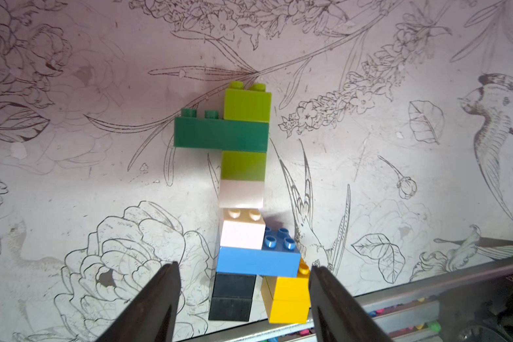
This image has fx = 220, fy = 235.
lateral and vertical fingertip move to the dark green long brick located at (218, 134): 1.9 cm left / 3.1 cm up
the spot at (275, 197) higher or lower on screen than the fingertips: higher
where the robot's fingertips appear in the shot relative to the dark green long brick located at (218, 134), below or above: below
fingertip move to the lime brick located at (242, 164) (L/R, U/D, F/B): 0.3 cm left / 1.1 cm up / 7.4 cm forward
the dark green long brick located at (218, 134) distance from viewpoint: 15.0 cm
